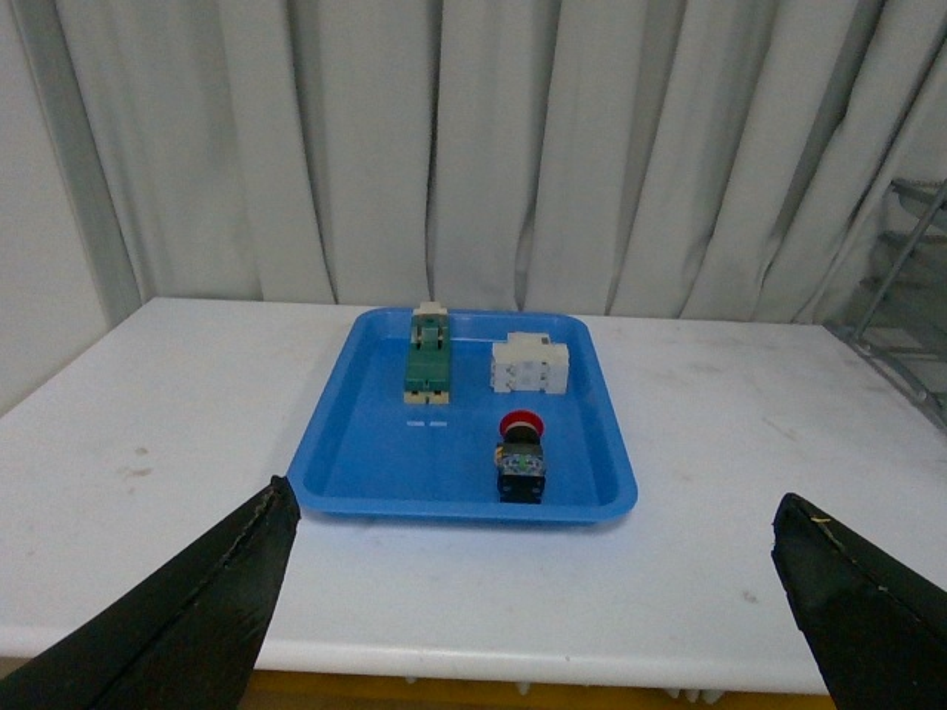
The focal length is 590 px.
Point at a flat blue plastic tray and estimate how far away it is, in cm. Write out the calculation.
Position in the image: (370, 444)
Opposite edges: (315, 410), (616, 422)
Size in the image = √((616 − 315)² + (422 − 410)²) = 301 px
Actual size ≈ 26.3 cm
Depth = focal length × actual size ÷ size in the image = 590 × 26.3 ÷ 301 = 51.6 cm
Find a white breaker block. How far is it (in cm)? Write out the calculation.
Position in the image: (530, 363)
Opposite edges: (492, 361), (569, 364)
Size in the image = √((569 − 492)² + (364 − 361)²) = 77 px
Actual size ≈ 7.7 cm
Depth = focal length × actual size ÷ size in the image = 590 × 7.7 ÷ 77 = 59.0 cm
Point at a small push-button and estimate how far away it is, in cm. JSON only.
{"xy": [520, 456], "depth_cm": 46.1}
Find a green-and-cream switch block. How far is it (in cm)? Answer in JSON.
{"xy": [428, 360], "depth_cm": 59.9}
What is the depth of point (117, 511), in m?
0.455
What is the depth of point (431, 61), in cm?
60.0
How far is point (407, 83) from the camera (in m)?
0.606
